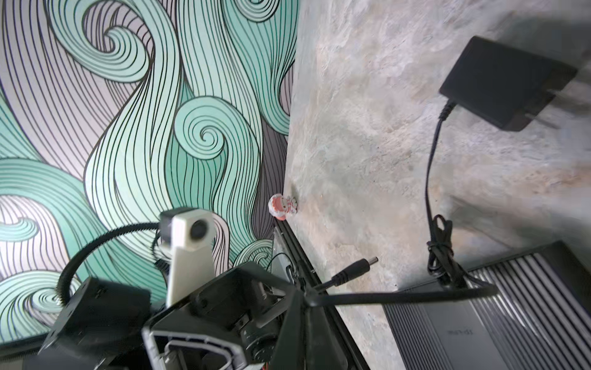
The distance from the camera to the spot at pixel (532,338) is 4.3 inches.
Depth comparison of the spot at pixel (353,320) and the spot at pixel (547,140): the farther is the spot at pixel (353,320).
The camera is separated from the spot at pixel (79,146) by 16.1 inches.
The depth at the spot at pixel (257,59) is 18.6 inches.
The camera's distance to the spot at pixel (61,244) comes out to 17.9 inches.
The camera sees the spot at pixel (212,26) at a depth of 16.6 inches.
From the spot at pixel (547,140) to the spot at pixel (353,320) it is 11.1 inches.
